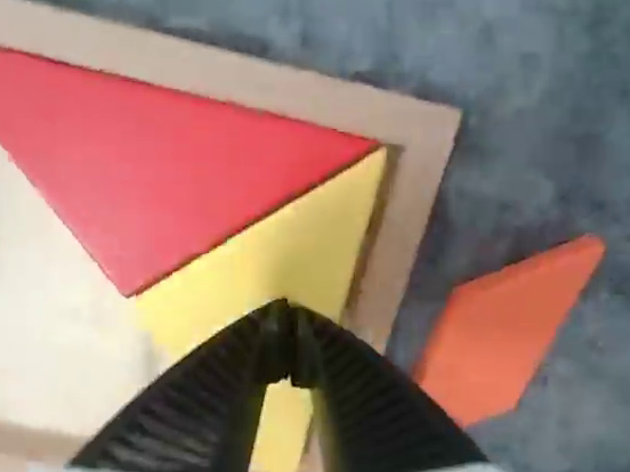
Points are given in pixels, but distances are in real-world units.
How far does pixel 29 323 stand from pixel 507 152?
0.411ft

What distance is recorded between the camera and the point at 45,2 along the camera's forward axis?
0.372 feet

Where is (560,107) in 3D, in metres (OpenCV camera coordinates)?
(0.054, -0.028, 0.114)

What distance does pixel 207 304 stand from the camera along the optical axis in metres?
0.129

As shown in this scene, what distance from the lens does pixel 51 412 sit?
0.469 feet

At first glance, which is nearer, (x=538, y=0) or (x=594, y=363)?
(x=538, y=0)

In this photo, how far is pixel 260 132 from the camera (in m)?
0.112

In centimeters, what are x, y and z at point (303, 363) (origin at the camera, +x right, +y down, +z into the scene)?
(-0.3, 2.8, 11.4)

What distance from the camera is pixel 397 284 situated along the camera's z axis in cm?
12.4

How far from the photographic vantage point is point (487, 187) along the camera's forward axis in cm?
12.1

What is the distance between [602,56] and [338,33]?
0.184ft

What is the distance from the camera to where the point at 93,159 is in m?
0.115

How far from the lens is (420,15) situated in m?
0.109

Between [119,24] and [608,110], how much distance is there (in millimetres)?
106

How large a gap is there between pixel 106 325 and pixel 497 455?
11.2cm

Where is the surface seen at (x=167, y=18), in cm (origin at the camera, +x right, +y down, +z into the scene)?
(-3.3, -4.8, 11.4)

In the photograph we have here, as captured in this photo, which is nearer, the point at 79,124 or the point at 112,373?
the point at 79,124

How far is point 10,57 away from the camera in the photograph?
0.108 meters

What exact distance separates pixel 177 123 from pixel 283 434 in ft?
0.276

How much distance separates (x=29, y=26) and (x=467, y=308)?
0.115 metres

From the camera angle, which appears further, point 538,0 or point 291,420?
point 291,420
